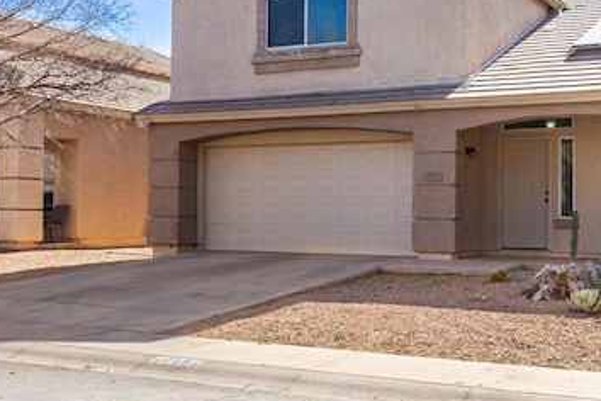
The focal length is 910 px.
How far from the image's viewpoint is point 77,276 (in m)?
15.6

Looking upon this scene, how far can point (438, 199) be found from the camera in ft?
51.7

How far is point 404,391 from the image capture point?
7.85 m

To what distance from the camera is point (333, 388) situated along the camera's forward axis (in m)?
8.12

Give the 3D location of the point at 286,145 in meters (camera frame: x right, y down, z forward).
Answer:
(-0.29, -1.11, 18.30)

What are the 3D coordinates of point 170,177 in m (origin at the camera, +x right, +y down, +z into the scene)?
(-2.65, -0.47, 18.56)

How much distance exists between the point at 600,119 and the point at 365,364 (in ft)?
32.1

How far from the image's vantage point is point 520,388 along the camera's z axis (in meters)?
7.68

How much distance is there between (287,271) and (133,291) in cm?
271

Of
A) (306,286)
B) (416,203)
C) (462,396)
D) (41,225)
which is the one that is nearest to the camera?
(462,396)

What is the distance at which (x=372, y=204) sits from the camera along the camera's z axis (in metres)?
17.3

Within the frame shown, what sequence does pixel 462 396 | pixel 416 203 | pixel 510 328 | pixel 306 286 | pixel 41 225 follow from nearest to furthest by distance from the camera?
pixel 462 396 < pixel 510 328 < pixel 306 286 < pixel 416 203 < pixel 41 225

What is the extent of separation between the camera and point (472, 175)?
17.0 m

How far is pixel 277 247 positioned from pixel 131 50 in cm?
881

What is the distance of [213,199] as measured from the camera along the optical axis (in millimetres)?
19183

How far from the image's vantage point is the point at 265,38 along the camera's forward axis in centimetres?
1805

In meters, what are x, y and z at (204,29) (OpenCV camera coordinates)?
(-1.98, -3.53, 18.76)

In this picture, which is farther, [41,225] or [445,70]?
[41,225]

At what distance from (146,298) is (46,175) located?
10.6m

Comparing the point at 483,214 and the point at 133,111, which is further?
the point at 133,111

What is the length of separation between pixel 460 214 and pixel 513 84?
245cm

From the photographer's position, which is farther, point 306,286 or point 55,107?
point 55,107

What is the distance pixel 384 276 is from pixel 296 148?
4.75 meters
